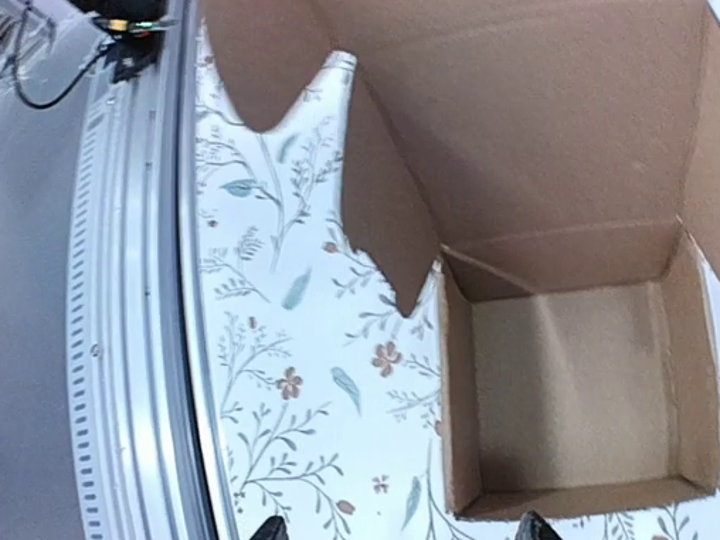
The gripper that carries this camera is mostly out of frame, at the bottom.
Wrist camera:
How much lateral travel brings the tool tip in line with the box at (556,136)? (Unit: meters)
Right by 0.050 meters

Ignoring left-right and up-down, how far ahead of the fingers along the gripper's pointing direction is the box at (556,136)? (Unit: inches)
Around 3.4 inches

